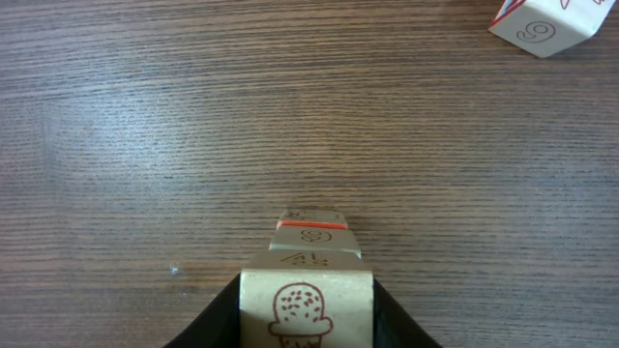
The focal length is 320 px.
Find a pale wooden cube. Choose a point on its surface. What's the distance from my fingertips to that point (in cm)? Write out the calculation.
Where the fingertips would meet: at (305, 288), depth ≈ 9.5 cm
Pale wooden cube: at (306, 301), depth ≈ 7.1 cm
Ahead = object depth - fingertip depth = 7.1 - 9.5 = -2.4 cm
Right of the fingertips ≈ 0.0 cm
Down from the fingertips ≈ -0.6 cm
Straight-line distance = √(ahead² + right² + down²) = √((-2.4)² + 0.0² + (-0.6)²) = 2.5 cm
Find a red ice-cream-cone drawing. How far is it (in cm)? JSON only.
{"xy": [302, 324], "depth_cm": 7.2}
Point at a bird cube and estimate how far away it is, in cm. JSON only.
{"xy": [545, 25], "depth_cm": 12.9}
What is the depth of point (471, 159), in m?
0.157
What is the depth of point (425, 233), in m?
0.160
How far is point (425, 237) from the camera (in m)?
0.160
